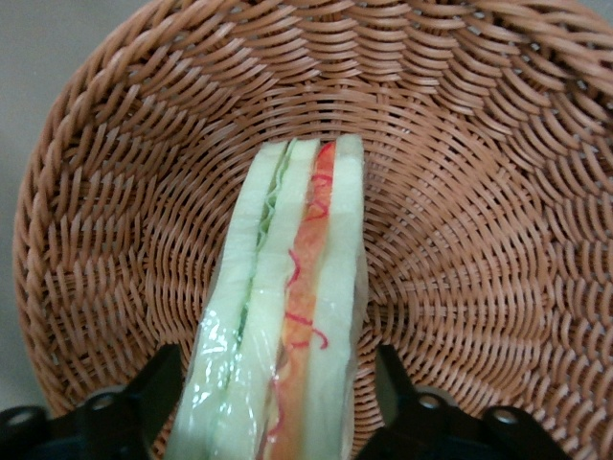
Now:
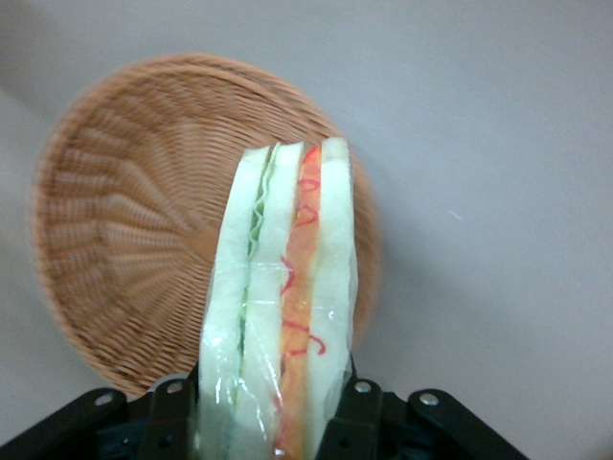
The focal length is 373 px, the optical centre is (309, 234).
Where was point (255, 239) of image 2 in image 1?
moved
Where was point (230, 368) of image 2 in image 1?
moved
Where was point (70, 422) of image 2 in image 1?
on the gripper
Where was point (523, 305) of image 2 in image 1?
out of view
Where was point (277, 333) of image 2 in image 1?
moved
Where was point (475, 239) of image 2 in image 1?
out of view
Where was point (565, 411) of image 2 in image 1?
out of view
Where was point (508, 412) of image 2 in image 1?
out of view
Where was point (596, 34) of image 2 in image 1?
out of view
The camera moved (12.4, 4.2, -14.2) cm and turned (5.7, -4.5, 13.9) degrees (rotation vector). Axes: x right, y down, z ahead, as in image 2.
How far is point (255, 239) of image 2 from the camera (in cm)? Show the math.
Same point in image 1: it moved, so can't triangulate
Depth ≈ 13.8 cm
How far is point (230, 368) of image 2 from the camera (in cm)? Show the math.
Same point in image 1: it moved, so can't triangulate
Depth ≈ 11.6 cm
